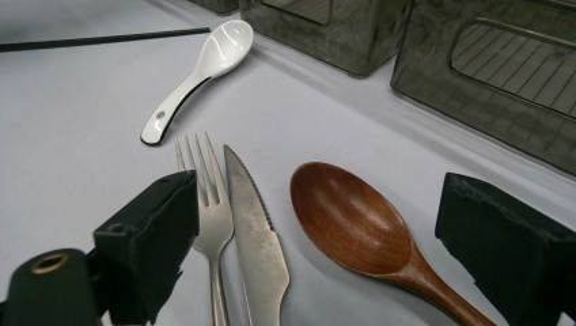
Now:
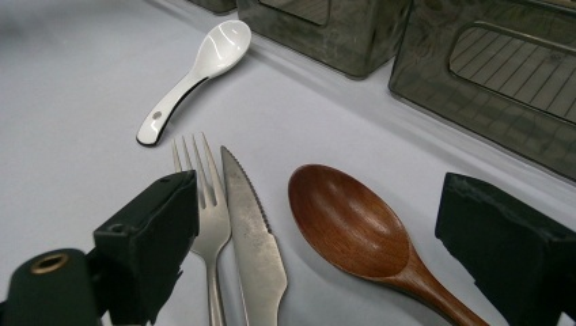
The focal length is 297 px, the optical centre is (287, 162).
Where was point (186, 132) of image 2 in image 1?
[190, 131]
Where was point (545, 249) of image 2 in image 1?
on the gripper
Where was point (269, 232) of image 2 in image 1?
[271, 230]
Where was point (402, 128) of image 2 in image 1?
[405, 126]
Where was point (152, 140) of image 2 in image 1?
[156, 139]
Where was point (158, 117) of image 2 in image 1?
[161, 117]
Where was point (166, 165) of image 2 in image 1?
[169, 163]
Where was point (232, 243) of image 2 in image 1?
[235, 241]
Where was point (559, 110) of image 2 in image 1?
[563, 107]
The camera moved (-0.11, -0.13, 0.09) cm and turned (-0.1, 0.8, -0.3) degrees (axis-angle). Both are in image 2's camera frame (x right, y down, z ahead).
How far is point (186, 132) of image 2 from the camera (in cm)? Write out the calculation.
Same point in image 1: (190, 131)
Lens distortion: small
With the camera's turn undone = (190, 131) rotated by (0.1, -0.8, 0.3) degrees = (186, 130)
Parallax in y = 130 - 132 = -2 px, too small to triangulate
Depth ≈ 19.7 cm
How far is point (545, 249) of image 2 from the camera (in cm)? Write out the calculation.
Same point in image 1: it moves with the camera, so can't triangulate
Depth ≈ 5.9 cm
